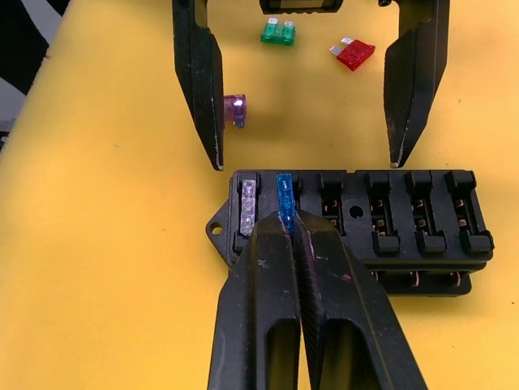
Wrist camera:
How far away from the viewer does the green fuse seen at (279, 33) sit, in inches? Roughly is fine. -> 7 inches
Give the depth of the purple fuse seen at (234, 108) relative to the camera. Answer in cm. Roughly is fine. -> 15 centimeters
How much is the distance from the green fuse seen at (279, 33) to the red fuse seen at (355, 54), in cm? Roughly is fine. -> 4 centimeters
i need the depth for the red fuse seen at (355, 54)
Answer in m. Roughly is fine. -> 0.17 meters
